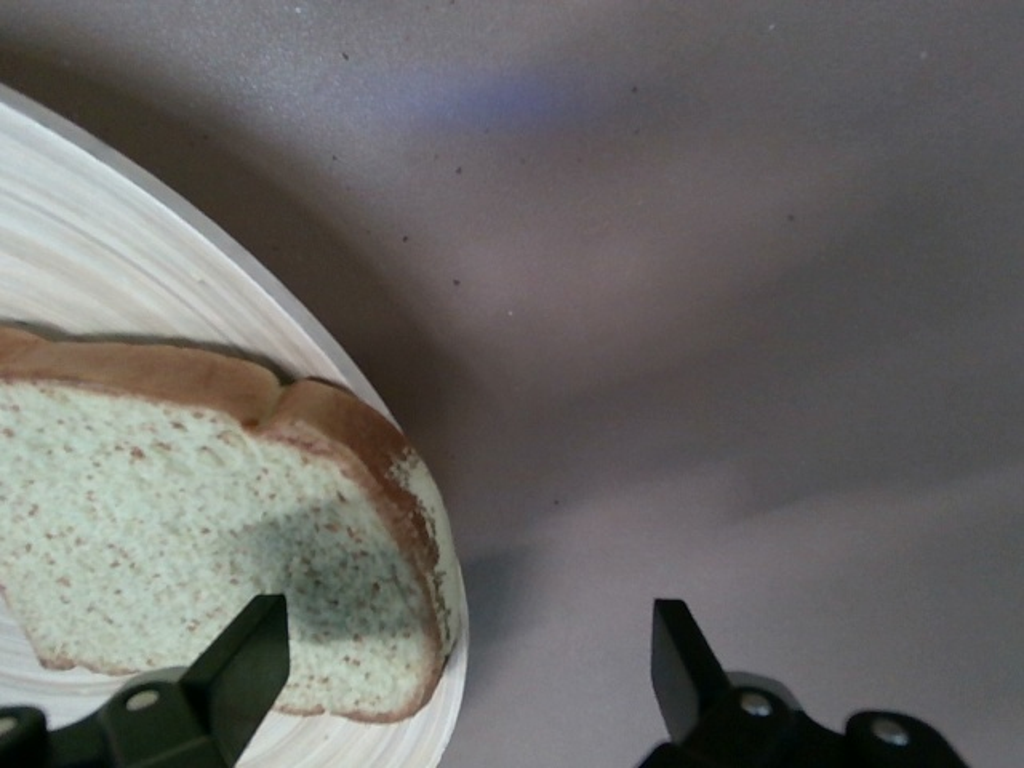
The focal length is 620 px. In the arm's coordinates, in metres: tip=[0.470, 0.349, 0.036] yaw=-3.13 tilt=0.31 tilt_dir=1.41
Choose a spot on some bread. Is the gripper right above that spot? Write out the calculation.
Bread: at (176, 484)
Spot straight below the gripper: (487, 518)
Gap right in the picture: about -0.063 m
Gap up in the picture: about 0.047 m
Picture right, in the arm's axes = (cos(yaw), sin(yaw)) = (cos(-3.13), sin(-3.13)) = (-1.000, -0.012)
Picture up, in the arm's axes = (-sin(yaw), cos(yaw)) = (0.012, -1.000)
Move = gap right * picture right + gap up * picture up = -0.063 * (-1.000, -0.012) + 0.047 * (0.012, -1.000) = (0.064, -0.046) m
Goal = tip + move = (0.470, 0.349) + (0.064, -0.046) = (0.534, 0.303) m
Distance to move = sqrt(0.064^2 + (-0.046)^2) = 0.079 m
Lined up (within 0.02 m)? 0.079 >= 0.02, so no
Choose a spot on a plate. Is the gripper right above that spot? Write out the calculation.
Plate: at (104, 252)
Spot straight below the gripper: (487, 518)
Gap right in the picture: about -0.075 m
Gap up in the picture: about 0.096 m
Picture right, in the arm's axes = (cos(yaw), sin(yaw)) = (cos(-3.13), sin(-3.13)) = (-1.000, -0.012)
Picture up, in the arm's axes = (-sin(yaw), cos(yaw)) = (0.012, -1.000)
Move = gap right * picture right + gap up * picture up = -0.075 * (-1.000, -0.012) + 0.096 * (0.012, -1.000) = (0.076, -0.095) m
Goal = tip + move = (0.470, 0.349) + (0.076, -0.095) = (0.546, 0.254) m
Distance to move = sqrt(0.076^2 + (-0.095)^2) = 0.122 m
Lined up (within 0.02 m)? 0.122 >= 0.02, so no
